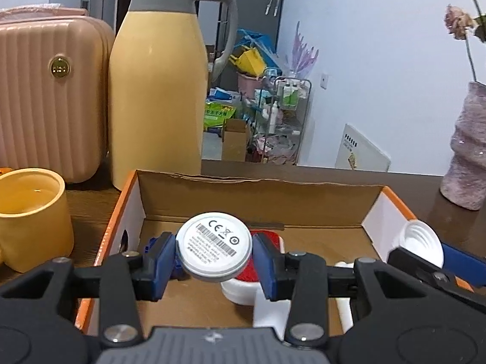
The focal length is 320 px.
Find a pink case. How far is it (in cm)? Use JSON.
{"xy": [16, 91], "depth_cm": 34.9}
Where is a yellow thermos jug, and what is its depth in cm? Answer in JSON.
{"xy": [159, 78], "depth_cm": 37.2}
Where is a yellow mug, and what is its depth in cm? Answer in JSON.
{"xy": [22, 219], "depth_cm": 24.6}
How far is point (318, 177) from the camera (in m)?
0.536
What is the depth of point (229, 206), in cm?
38.1
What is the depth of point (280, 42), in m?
2.639
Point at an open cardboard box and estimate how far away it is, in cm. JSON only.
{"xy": [259, 195], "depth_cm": 37.8}
